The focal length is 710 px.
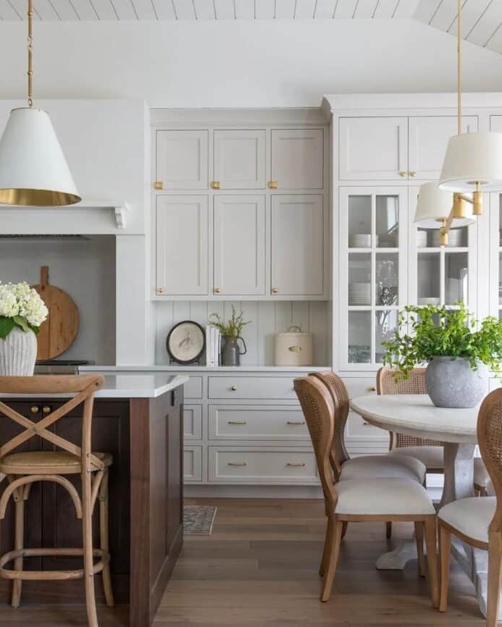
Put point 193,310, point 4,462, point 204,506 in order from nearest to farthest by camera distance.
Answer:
point 4,462 → point 204,506 → point 193,310

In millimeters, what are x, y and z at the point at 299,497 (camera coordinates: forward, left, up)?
(4559, -315, -1197)

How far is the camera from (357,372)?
4.53 meters

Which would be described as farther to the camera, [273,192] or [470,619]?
[273,192]

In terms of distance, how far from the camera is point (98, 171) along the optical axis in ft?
15.2

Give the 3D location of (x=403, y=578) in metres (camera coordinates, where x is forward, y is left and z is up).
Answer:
(3.00, -0.65, -1.13)

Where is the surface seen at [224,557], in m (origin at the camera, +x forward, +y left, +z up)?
(3.27, 0.13, -1.14)

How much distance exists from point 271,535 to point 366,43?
336 centimetres

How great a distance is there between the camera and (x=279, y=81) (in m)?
4.92

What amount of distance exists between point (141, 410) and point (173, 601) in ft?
2.70

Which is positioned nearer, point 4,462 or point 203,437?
point 4,462

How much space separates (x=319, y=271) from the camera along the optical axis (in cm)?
487

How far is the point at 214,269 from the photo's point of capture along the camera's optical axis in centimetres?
486

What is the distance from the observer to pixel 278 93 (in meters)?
4.91

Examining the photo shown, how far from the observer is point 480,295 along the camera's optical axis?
4517 millimetres

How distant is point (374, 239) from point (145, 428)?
2546 millimetres

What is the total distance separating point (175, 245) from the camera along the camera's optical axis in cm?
488

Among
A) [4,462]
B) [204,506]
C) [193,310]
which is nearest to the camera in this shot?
[4,462]

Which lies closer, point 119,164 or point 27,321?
point 27,321

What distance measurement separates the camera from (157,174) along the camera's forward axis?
193 inches

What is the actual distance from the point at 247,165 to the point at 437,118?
1281mm

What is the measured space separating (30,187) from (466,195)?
1970 millimetres

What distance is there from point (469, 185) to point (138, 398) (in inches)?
61.6
